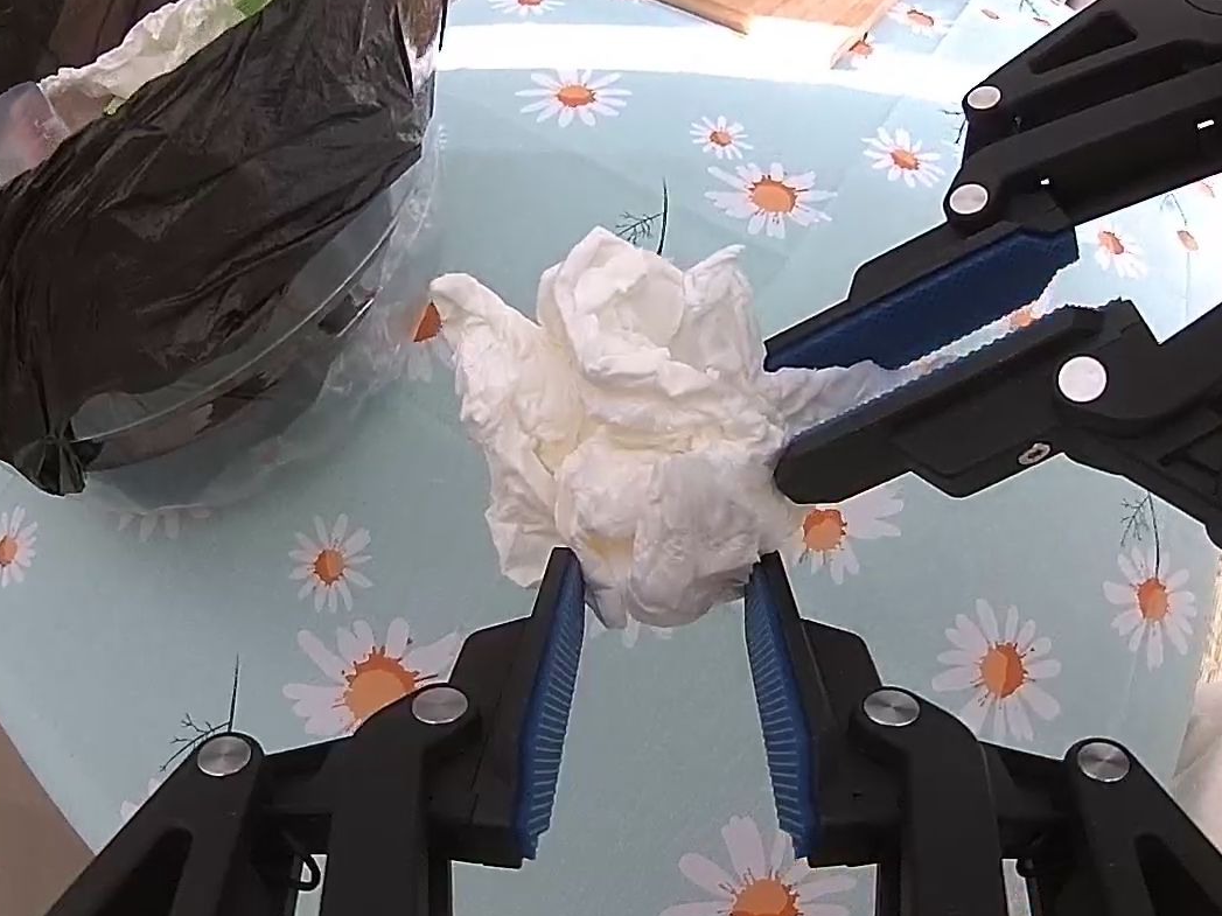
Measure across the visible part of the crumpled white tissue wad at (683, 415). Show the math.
True size ≈ 7.1 cm
Edges: (489, 465), (877, 366)
Size in the image = √((877 − 489)² + (465 − 366)²) = 400 px
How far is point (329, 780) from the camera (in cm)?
6.7
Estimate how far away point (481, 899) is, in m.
0.192
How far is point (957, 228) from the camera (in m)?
0.111
